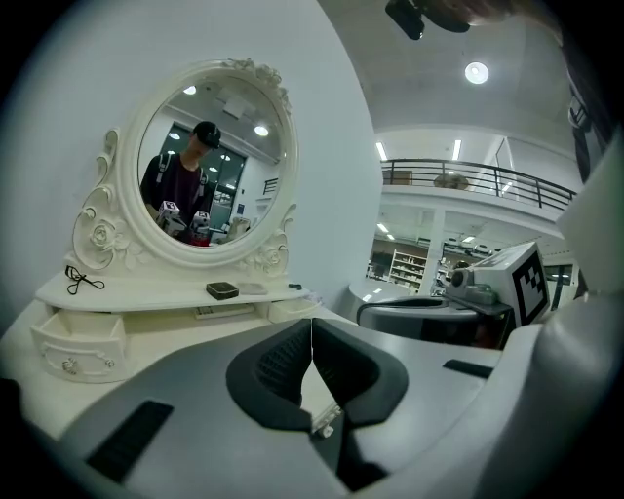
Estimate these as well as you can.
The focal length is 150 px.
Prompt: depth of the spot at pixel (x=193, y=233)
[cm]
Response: 36.4cm

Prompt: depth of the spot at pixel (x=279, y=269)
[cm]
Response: 59.2cm

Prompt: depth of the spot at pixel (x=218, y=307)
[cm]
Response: 39.0cm

